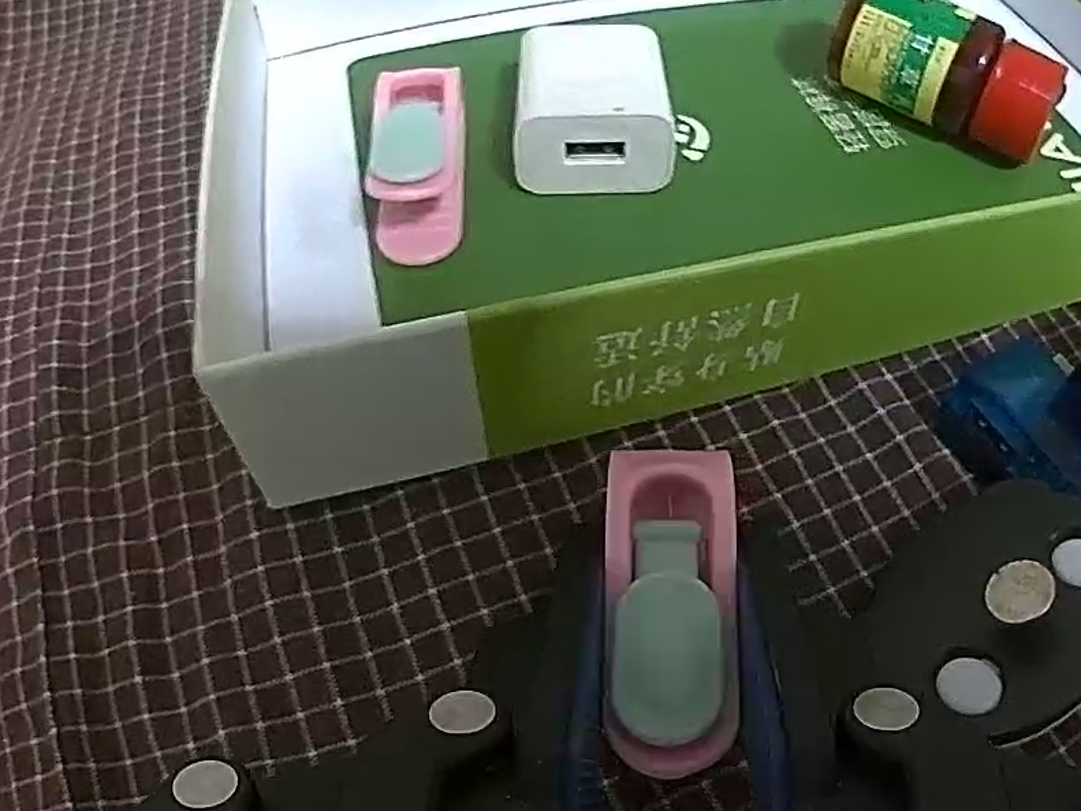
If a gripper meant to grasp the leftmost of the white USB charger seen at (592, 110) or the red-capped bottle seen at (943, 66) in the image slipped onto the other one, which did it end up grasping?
The red-capped bottle
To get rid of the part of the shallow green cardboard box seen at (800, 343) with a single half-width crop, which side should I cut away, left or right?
Right
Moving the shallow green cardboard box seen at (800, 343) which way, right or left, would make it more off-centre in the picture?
Right
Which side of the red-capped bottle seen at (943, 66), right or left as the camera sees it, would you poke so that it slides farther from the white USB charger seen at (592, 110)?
Left
